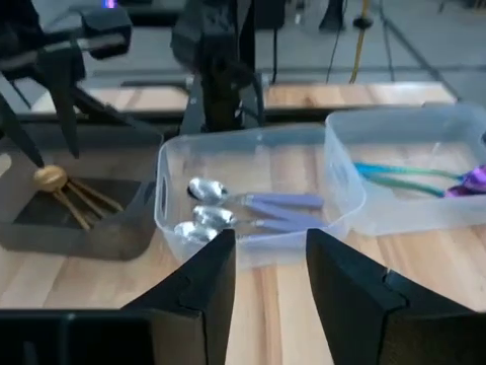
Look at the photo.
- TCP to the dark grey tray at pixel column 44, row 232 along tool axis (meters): 0.181
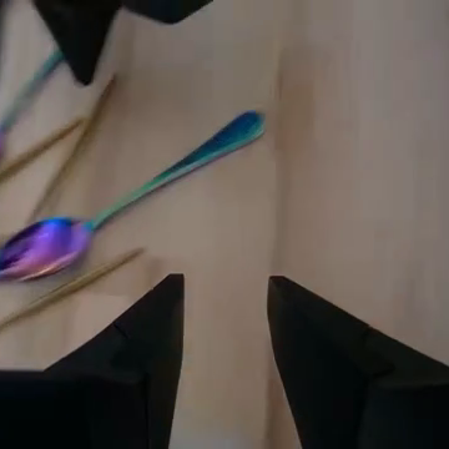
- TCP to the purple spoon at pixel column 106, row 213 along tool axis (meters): 0.173
